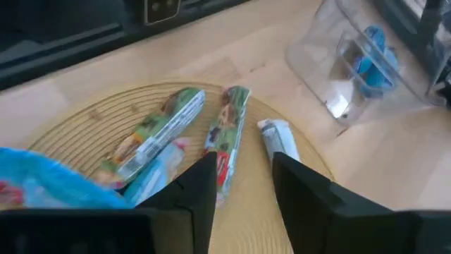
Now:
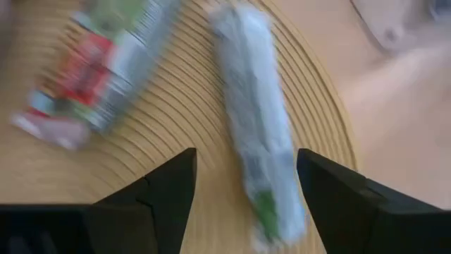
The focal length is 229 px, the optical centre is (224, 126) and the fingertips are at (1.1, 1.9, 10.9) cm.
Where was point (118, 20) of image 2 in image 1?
[227, 143]
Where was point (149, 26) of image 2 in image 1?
[237, 142]
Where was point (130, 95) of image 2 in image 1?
[232, 174]
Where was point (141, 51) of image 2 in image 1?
[236, 154]
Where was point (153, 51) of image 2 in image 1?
[238, 152]
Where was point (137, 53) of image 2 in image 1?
[235, 155]
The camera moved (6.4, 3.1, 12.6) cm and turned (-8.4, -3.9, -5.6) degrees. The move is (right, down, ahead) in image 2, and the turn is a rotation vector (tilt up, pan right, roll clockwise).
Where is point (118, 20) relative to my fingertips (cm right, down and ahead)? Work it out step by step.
In image 1: (227, 143)
Lens distortion: small
With the camera's turn undone = (227, 143) rotated by (8.4, 3.9, 5.6) degrees = (243, 110)
Shift in x = 243 − 118 = 125 px
Pixels from centre = 243 − 224 = 19 px
Depth = (focal length × move right − pixels from centre × move ahead) / shift = (229 × 6.4 − 19 × 12.6) / 125 = (1465.6 − 239.4) / 125 = 1226.2 / 125 = 9.8 cm
Right of the camera = (x − centre x) × depth / focal length = (118 − 224) × 9.8 / 229 = -4.5 cm
Down from the camera = (y − centre y) × depth / focal length = (20 − 126) × 9.8 / 229 = -4.5 cm
Offset = (right, down, depth) − fingertips = (-4.5, -4.5, 9.8) − (1.1, 1.9, 10.9) = (-5.6, -6.4, -1.1) cm
Between the fingers? no
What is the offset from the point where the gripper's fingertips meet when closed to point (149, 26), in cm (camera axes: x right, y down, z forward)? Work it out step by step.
In image 1: (237, 142)
Lens distortion: small
With the camera's turn undone = (237, 142) rotated by (8.4, 3.9, 5.6) degrees = (253, 110)
Shift in x = 253 − 149 = 104 px
Pixels from centre = 253 − 224 = 29 px
Depth = (focal length × move right − pixels from centre × move ahead) / shift = (229 × 6.4 − 29 × 12.6) / 104 = (1465.6 − 365.4) / 104 = 1100.2 / 104 = 10.6 cm
Right of the camera = (x − centre x) × depth / focal length = (149 − 224) × 10.6 / 229 = -3.5 cm
Down from the camera = (y − centre y) × depth / focal length = (26 − 126) × 10.6 / 229 = -4.6 cm
Offset = (right, down, depth) − fingertips = (-3.5, -4.6, 10.6) − (1.1, 1.9, 10.9) = (-4.6, -6.5, -0.3) cm
Between the fingers? no
